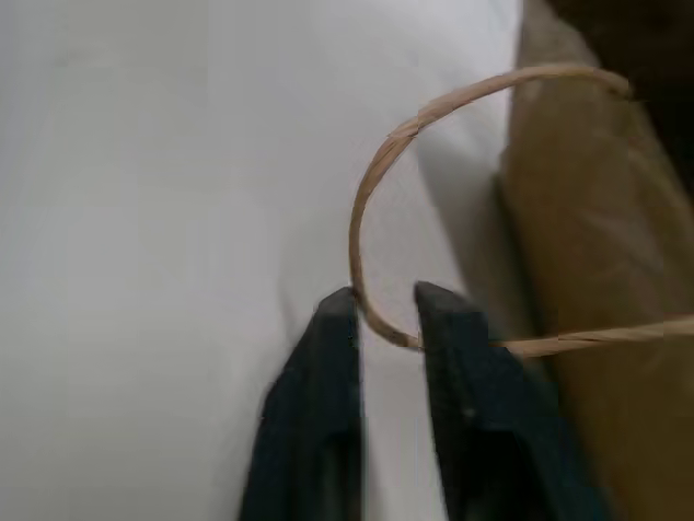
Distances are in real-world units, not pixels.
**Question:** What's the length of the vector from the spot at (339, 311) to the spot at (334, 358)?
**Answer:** approx. 1.2 cm

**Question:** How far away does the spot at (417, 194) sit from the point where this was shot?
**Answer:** approx. 20.3 cm

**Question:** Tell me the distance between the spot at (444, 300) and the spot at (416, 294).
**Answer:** approx. 1.0 cm

